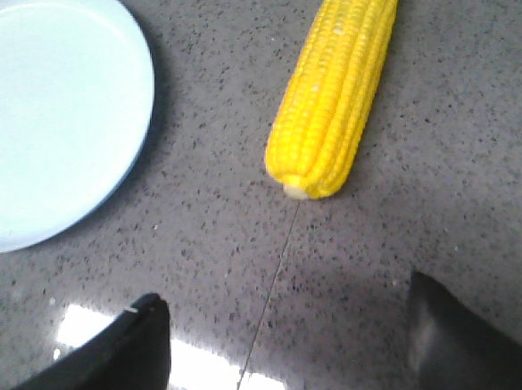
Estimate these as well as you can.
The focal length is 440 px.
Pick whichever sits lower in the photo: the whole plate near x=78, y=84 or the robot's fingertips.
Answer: The robot's fingertips.
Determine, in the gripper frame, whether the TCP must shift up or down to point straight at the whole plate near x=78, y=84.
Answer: up
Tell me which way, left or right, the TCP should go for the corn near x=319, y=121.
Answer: right
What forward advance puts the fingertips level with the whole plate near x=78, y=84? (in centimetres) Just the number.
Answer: 19.9
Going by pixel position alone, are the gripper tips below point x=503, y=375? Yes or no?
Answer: No.
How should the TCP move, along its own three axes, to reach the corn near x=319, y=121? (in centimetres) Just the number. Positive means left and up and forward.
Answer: (-1.5, +3.0, +13.1)
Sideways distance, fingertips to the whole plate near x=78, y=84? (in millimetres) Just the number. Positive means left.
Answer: +138
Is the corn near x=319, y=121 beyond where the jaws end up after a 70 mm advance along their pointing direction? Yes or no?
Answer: Yes.
